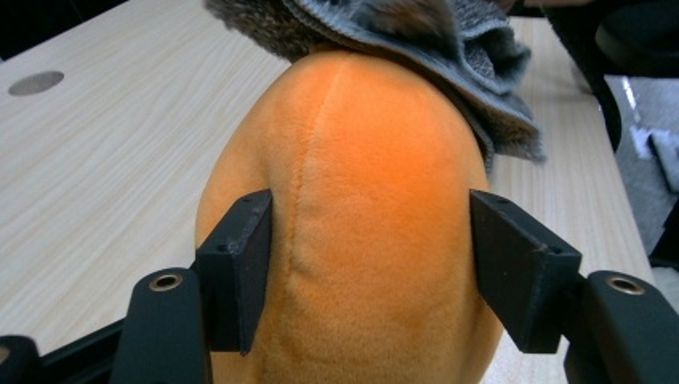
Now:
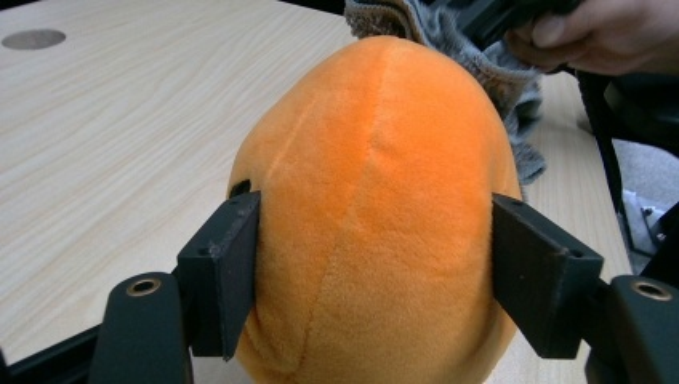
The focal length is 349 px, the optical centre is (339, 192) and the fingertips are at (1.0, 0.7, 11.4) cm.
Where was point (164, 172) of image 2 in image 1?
[164, 188]
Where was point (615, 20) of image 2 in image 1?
out of view
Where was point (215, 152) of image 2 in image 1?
[210, 162]
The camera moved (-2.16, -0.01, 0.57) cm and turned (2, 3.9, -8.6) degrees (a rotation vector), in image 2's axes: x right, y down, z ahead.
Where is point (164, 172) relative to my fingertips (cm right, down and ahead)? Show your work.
In image 1: (164, 188)
Lens distortion: small
Corrected for the turn = (164, 188) rotated by (-2, -3.9, 8.6) degrees = (135, 171)
Disparity in x = 135 - 164 = -29 px
Pixels from centre = 135 - 339 = -204 px
Depth = (focal length × move right - pixels from centre × move ahead) / disparity = (349 × (-2.16) - (-204) × 0.57) / (-29) = (-753.84 - (-116.28)) / (-29) = -637.56 / (-29) = 22.0 cm
Right of the camera = (x - centre x) × depth / focal length = (164 - 339) × 22.0 / 349 = -11.0 cm
Down from the camera = (y - centre y) × depth / focal length = (172 - 192) × 22.0 / 349 = -1.3 cm
Offset = (right, down, depth) - fingertips = (-11.0, -1.3, 22.0) - (1.0, 0.7, 11.4) = (-12.0, -2.0, 10.6) cm
If I closed now, would that point be between the fingertips? no
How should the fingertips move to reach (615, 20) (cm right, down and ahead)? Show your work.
In image 1: out of view, so can't triangulate
Depth by eye ≈ 19.2 cm
Right of the camera ≈ 15.4 cm
Down from the camera ≈ -9.6 cm
Offset = (right, down, depth) - fingertips = (15.4, -9.6, 19.2) - (1.0, 0.7, 11.4) = (14.4, -10.3, 7.8) cm
If I closed now, would that point be between the fingertips? no
